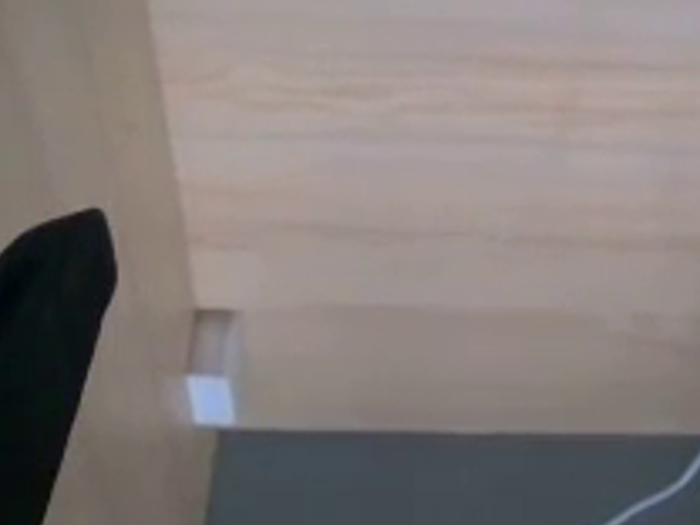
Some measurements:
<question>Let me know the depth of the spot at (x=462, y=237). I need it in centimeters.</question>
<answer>100.6</answer>
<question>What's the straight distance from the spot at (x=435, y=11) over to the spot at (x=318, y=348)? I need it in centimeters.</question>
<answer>40.6</answer>
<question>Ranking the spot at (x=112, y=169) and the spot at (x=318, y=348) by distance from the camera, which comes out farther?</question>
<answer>spot at (x=318, y=348)</answer>
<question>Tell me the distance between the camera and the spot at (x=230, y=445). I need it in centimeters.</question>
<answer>121.1</answer>
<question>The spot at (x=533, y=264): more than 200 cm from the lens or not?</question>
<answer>No.</answer>
